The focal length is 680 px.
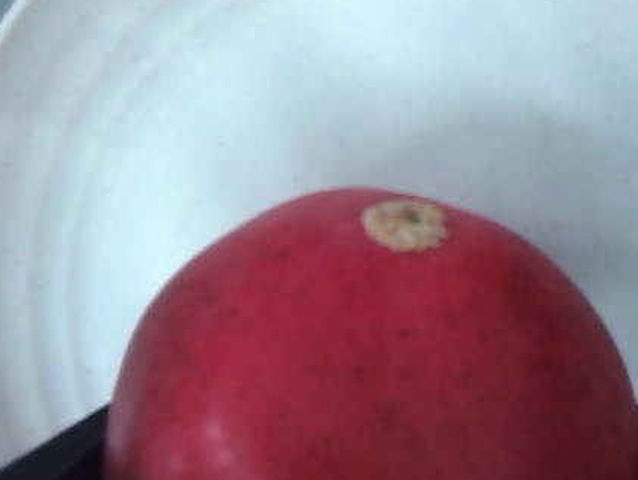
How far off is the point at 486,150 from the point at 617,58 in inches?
1.16

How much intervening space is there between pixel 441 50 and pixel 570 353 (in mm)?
77

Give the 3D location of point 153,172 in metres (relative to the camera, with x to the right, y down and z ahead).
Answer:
(-0.038, -0.015, 0.161)

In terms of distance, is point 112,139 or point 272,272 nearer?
point 272,272

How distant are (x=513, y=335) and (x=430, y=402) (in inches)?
0.54

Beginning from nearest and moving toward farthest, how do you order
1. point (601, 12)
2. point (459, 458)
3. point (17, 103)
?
point (459, 458), point (601, 12), point (17, 103)

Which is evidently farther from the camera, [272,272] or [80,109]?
[80,109]

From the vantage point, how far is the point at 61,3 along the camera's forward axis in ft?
0.473

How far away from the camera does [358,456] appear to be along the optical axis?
69 millimetres

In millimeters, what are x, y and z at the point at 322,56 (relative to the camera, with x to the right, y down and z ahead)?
(1, -39, 145)

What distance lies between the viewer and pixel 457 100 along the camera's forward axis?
0.450ft

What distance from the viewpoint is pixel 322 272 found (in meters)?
0.081

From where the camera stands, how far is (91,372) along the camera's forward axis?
0.165 metres

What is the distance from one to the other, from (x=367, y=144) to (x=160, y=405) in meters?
0.081

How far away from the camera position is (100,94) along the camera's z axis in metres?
0.153

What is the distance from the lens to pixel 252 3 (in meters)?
0.148

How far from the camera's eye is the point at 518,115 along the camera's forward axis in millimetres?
134

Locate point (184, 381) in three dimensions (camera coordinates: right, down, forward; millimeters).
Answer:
(-15, 16, 77)

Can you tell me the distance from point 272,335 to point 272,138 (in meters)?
0.083

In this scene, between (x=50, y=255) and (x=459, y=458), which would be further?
(x=50, y=255)

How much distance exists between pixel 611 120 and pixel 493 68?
0.025 meters

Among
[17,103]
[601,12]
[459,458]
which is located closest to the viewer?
[459,458]

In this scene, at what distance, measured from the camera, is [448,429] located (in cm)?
7.0
